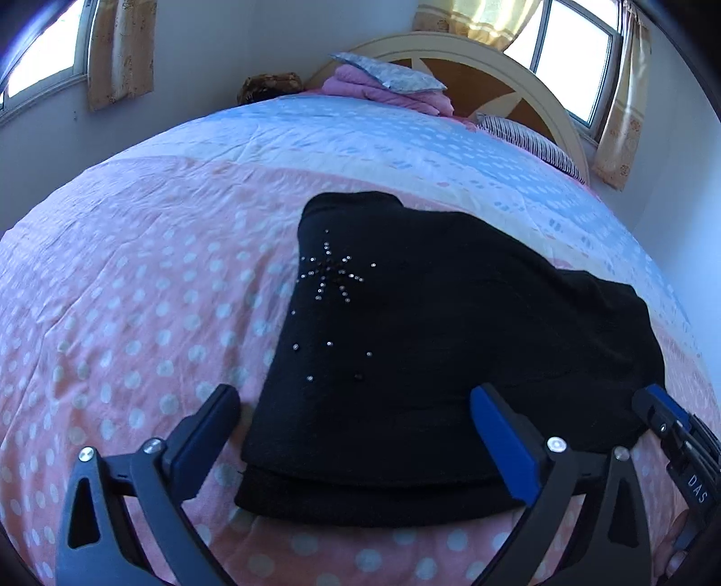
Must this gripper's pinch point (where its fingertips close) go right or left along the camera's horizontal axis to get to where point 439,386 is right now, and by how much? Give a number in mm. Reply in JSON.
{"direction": "right", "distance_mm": 34}

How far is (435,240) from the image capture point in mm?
145

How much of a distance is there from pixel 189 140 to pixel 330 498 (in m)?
0.509

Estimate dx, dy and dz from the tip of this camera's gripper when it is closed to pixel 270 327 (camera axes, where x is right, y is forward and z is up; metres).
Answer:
(-0.041, 0.003, 0.025)

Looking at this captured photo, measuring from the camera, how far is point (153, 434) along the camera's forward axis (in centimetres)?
8.4

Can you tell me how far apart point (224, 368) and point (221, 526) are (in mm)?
70

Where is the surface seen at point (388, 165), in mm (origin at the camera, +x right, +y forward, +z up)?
(45, 311, 179)

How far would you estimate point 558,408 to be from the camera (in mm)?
100

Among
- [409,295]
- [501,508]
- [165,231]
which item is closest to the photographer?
[501,508]

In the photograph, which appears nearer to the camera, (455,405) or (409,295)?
(455,405)

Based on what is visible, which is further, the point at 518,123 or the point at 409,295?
the point at 518,123

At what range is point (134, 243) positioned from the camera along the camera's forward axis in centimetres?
15.7

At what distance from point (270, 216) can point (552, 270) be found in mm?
211

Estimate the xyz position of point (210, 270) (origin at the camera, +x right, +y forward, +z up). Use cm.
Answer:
(-8.7, 15.3, 2.3)

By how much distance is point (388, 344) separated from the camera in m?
0.105

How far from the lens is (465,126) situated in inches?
35.07

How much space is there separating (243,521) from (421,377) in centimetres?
8.8

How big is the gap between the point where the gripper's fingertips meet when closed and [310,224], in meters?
0.083

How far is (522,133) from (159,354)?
5.060ft

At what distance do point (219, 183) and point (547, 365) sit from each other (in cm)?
30.5

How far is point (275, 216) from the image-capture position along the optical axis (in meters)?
0.203

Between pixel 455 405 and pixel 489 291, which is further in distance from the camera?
pixel 489 291

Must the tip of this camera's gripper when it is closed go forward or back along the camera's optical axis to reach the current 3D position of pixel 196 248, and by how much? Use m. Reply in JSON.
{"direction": "forward", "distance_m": 0.034}

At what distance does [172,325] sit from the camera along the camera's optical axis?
4.78 inches

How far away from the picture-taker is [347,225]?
0.137m

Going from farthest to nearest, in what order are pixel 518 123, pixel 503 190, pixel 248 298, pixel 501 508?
pixel 518 123, pixel 503 190, pixel 248 298, pixel 501 508

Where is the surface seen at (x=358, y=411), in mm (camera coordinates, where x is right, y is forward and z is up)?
(2, 88, -34)
